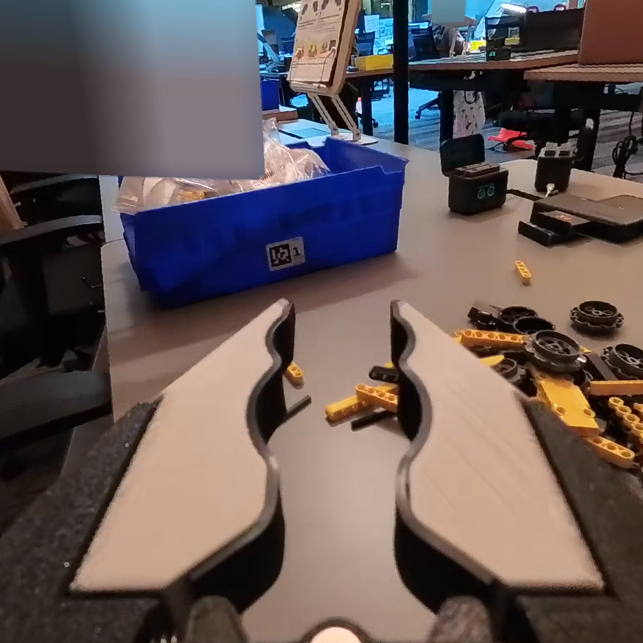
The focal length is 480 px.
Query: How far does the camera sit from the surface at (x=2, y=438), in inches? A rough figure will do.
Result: 16 in.
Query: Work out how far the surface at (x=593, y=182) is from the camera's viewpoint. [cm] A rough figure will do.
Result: 74 cm.
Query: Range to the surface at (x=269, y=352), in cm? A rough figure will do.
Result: 11 cm.
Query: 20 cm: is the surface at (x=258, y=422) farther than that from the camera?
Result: No.
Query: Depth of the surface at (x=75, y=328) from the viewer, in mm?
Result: 1103 mm.
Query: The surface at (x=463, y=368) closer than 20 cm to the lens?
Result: Yes.
